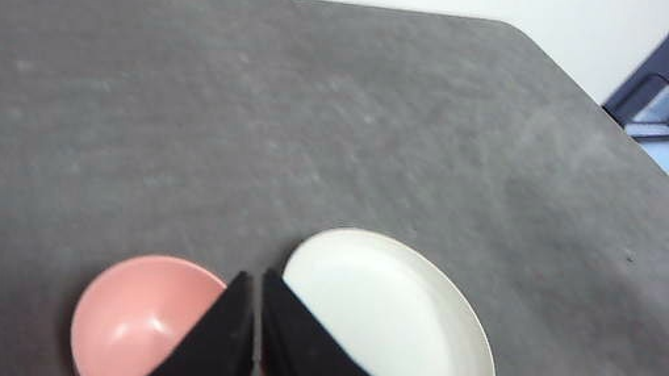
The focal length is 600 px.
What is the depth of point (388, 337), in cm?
52.4
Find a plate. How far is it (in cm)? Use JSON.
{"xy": [393, 322], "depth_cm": 53.9}
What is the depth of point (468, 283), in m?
0.62
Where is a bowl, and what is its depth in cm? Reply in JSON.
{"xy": [145, 326], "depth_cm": 44.2}
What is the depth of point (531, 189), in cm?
79.3
